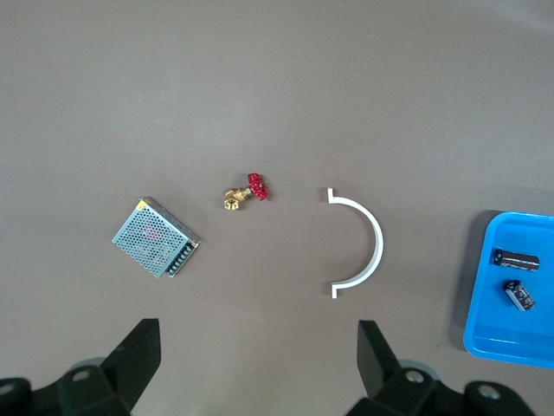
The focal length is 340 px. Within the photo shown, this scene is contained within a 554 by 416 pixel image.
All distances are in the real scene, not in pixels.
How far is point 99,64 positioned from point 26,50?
140mm

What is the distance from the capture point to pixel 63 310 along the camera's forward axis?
0.675 meters

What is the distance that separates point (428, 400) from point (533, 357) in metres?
0.671

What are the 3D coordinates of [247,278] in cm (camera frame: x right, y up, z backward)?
(-6.2, -12.6, -63.6)

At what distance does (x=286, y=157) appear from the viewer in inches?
23.55

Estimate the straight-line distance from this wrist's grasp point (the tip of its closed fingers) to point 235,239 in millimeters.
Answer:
468

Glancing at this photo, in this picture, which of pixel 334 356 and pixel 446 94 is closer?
pixel 446 94

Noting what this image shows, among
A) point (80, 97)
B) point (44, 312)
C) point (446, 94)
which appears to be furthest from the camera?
point (44, 312)

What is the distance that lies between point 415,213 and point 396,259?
0.293 ft

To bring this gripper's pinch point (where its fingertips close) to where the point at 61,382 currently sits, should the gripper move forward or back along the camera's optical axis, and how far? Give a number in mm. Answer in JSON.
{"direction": "back", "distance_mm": 60}

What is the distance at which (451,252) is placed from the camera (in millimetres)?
597

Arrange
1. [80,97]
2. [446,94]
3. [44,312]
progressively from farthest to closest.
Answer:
1. [44,312]
2. [80,97]
3. [446,94]

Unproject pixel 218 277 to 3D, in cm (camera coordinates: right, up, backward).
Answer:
(-11.7, -12.6, -64.0)

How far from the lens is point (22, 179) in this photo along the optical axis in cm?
64.3

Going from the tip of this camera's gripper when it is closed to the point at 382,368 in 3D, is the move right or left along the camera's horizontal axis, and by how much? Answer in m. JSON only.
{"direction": "right", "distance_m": 0.045}

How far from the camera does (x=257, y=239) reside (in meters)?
0.623

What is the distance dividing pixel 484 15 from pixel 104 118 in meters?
0.676

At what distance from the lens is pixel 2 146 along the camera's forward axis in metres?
0.636

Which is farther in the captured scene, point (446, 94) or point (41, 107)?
point (41, 107)

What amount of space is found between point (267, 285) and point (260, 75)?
1.244ft

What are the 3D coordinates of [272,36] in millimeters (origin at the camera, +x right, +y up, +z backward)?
(-13, 299, -571)

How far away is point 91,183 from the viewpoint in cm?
63.3

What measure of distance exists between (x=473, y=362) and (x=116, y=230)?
0.720 m

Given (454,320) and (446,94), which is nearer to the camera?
(446,94)

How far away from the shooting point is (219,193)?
617 millimetres

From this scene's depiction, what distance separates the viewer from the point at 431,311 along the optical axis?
615 millimetres

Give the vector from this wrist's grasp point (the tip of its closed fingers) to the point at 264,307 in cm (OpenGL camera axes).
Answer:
(-1.9, -12.0, -47.7)
